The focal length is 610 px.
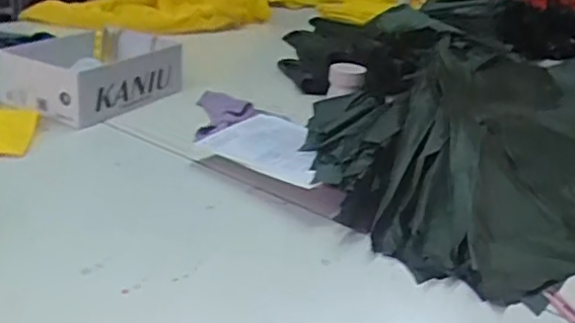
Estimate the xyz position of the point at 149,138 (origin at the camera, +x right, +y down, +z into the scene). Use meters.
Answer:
(-0.268, -0.044, 1.170)

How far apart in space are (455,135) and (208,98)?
22.16 inches

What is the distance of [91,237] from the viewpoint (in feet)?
2.67

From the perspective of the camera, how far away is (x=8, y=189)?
0.95 m

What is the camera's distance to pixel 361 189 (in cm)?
90.1

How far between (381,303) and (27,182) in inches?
23.61

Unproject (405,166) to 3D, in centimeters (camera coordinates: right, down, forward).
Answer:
(19.2, 0.7, 99.0)

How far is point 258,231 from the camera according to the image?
0.91 m

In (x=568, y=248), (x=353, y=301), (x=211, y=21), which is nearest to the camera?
(x=353, y=301)

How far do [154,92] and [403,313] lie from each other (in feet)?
2.66

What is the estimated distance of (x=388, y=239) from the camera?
34.95 inches

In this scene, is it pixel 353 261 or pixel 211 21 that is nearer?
pixel 353 261

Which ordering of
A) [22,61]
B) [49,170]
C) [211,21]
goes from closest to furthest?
[49,170]
[22,61]
[211,21]

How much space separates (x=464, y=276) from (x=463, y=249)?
0.04 metres

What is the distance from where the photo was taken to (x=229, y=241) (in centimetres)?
87.0

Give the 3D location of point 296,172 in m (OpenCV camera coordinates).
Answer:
(0.014, 0.017, 0.966)

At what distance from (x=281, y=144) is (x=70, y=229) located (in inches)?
15.17

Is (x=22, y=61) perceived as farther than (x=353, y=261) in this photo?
Yes

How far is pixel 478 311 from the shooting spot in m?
0.79

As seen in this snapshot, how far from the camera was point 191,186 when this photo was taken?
1.00 meters

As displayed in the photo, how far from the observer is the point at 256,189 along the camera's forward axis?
3.339 feet

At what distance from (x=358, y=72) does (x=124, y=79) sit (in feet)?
1.57
